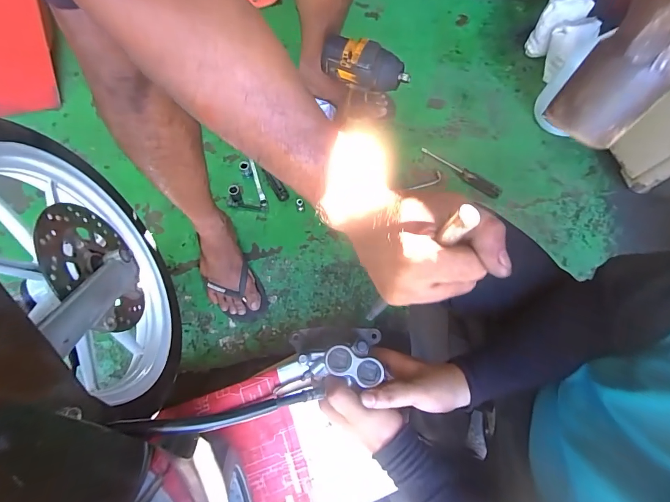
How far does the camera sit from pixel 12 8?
38.17 inches

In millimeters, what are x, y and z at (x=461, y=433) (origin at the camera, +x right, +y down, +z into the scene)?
(240, 348, 666)

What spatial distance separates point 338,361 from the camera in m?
0.386

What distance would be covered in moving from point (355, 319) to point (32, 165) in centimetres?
63.7

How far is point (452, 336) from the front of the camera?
55.7cm

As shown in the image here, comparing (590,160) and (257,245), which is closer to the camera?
(257,245)

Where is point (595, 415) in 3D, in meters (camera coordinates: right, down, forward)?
(0.282, 0.178, 0.379)

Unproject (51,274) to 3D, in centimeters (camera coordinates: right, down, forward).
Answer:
(-34.2, 2.8, 42.2)

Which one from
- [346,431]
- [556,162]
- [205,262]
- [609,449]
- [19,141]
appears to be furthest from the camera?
[556,162]

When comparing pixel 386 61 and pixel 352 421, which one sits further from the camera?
pixel 386 61

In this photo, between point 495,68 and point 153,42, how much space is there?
43.98 inches

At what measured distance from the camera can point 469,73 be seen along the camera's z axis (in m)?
1.056

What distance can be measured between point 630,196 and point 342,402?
982mm

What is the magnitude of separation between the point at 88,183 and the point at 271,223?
362 mm

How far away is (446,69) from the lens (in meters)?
1.045

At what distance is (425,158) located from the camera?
911mm

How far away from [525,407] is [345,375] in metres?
0.306

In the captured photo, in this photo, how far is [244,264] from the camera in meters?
0.762

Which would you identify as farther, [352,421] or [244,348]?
[244,348]

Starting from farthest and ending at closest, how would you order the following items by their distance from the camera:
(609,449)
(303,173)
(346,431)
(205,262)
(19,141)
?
(205,262) → (346,431) → (19,141) → (609,449) → (303,173)

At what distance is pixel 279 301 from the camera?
0.804 m

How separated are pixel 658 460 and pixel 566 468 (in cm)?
9.0

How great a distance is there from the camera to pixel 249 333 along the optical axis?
0.800 m
